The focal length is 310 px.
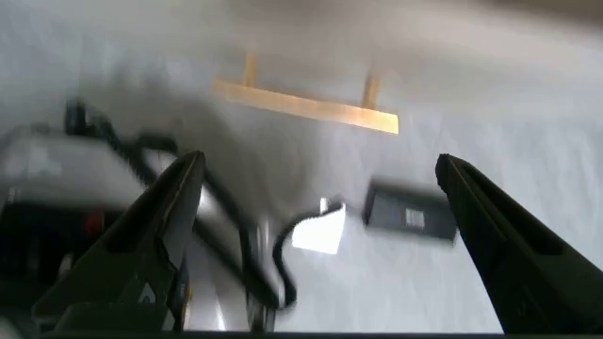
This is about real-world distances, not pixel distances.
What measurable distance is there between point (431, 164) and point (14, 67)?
3.347 ft

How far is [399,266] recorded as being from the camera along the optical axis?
0.784 m

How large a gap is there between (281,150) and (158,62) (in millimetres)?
345

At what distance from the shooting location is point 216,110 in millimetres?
734

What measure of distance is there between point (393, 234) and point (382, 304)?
0.192 m

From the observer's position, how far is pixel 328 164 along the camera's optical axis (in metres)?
0.744

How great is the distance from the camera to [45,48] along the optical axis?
716 mm

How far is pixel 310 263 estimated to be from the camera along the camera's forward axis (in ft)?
2.583

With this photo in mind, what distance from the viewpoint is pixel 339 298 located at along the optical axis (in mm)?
794

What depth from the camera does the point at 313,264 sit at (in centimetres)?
78.8

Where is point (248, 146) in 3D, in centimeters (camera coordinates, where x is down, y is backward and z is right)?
(-5.3, -74.0, -12.5)

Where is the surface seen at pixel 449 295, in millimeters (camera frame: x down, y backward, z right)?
(326, -780, 384)

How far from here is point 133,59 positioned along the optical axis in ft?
2.337

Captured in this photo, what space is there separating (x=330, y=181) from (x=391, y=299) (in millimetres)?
356

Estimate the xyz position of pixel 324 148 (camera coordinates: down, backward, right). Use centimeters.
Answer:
(-4.8, -73.9, 5.9)

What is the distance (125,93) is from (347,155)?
21.55 inches

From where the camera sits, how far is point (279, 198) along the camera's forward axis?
29.94 inches

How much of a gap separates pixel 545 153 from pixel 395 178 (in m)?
0.347
